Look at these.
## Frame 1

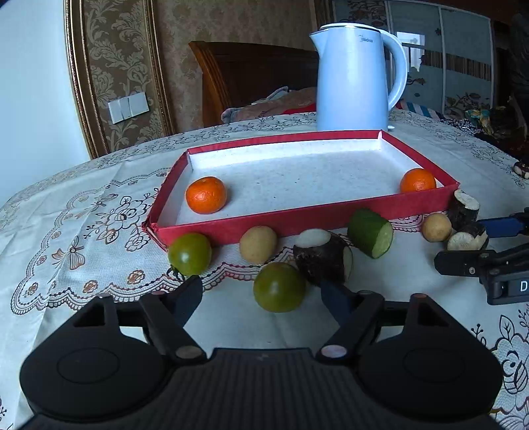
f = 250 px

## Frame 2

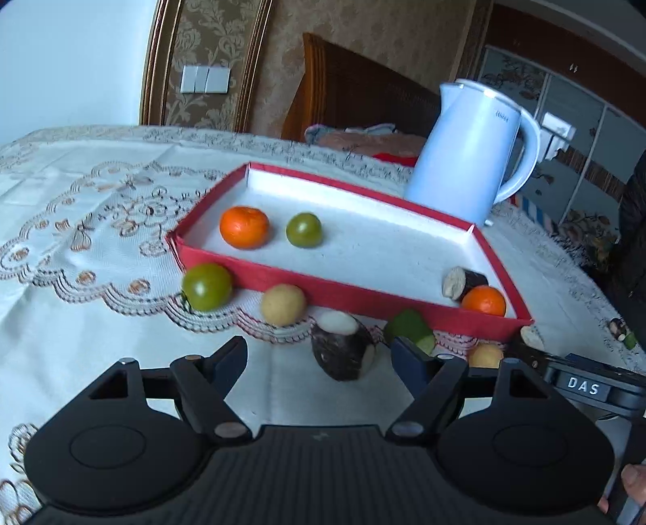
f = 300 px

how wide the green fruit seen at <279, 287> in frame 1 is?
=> Something like 3.4 cm.
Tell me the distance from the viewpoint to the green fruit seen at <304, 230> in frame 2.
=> Roughly 26.9 cm from the viewpoint.
